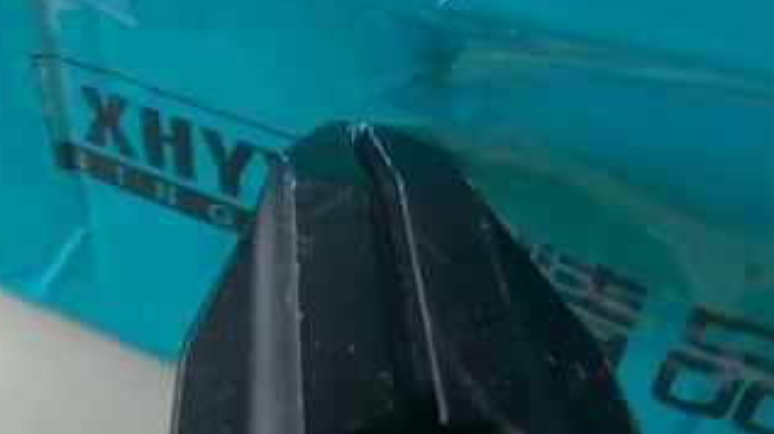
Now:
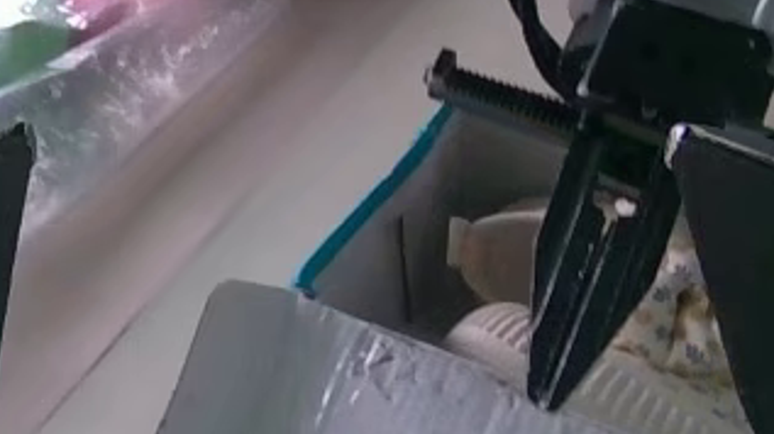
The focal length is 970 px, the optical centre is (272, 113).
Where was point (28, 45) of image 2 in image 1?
out of view
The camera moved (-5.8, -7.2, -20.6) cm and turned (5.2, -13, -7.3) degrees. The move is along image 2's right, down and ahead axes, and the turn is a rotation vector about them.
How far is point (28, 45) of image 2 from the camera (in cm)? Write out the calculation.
In image 1: out of view, so can't triangulate
Depth ≈ 50.0 cm
